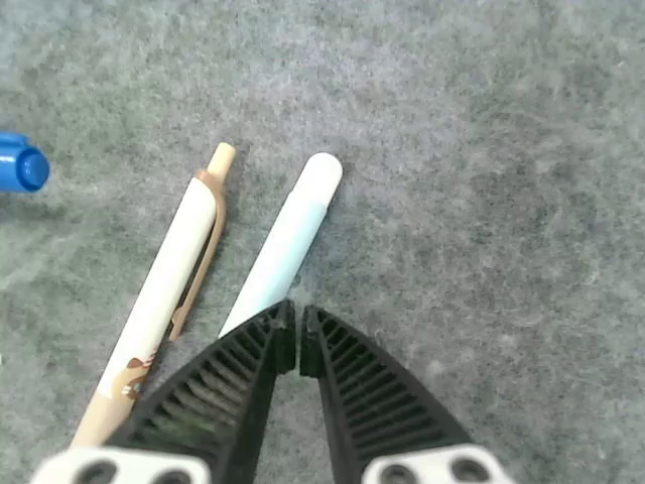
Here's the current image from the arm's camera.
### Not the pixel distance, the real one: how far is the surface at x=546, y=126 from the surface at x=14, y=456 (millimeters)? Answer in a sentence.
In the real scene, the surface at x=546, y=126 and the surface at x=14, y=456 are separated by 187 millimetres, point to point.

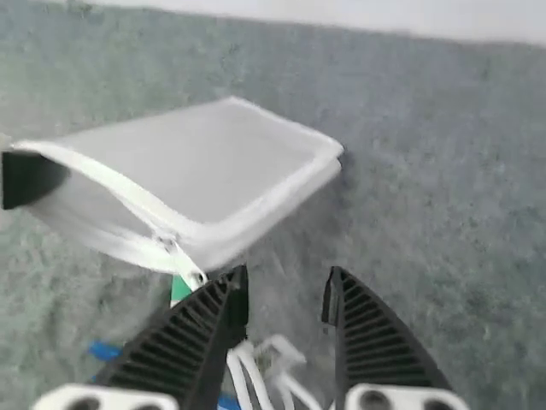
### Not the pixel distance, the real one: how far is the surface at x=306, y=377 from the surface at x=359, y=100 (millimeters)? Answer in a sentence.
In the real scene, the surface at x=306, y=377 and the surface at x=359, y=100 are separated by 237 millimetres, point to point.

